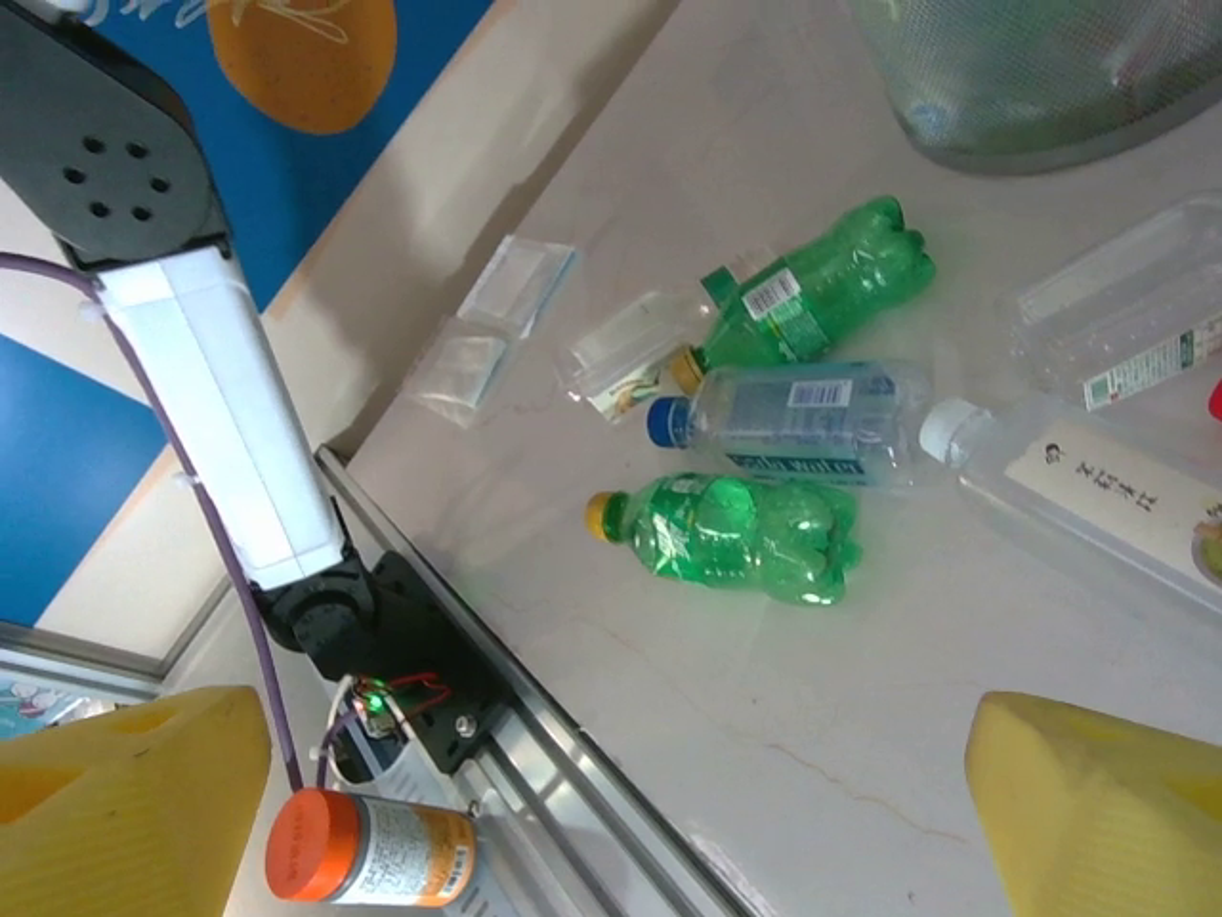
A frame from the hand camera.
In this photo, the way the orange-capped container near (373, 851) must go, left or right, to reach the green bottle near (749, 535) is right.
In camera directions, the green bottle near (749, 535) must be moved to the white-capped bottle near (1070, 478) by 11.1cm right, 3.1cm up and 8.3cm back.
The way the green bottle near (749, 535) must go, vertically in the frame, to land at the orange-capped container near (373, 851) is down.
